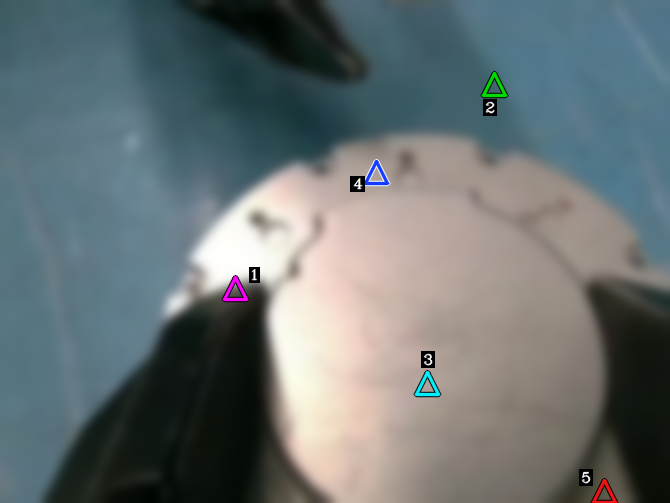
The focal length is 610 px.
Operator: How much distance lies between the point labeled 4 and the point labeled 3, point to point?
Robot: about 1.7 inches
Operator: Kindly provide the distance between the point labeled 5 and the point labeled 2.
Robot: about 5.0 inches
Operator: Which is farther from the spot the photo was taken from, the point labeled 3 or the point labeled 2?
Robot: the point labeled 2
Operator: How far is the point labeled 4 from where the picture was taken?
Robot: about 4.6 inches
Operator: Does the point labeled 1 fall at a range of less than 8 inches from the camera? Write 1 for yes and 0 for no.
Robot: 1
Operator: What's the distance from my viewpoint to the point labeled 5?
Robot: about 3.4 inches
